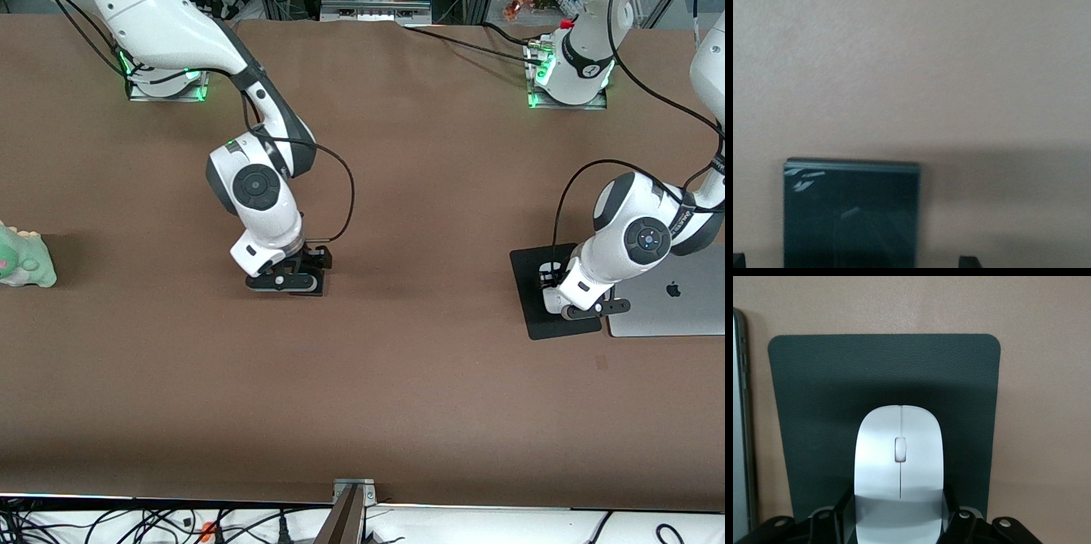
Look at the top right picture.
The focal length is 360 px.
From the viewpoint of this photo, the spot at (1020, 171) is 20.7 centimeters away.
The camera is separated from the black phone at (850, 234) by 19.0 centimeters.
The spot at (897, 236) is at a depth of 19.2 centimeters.
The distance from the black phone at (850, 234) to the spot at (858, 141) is 5.1 centimeters.
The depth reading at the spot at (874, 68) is 19.8 centimeters.
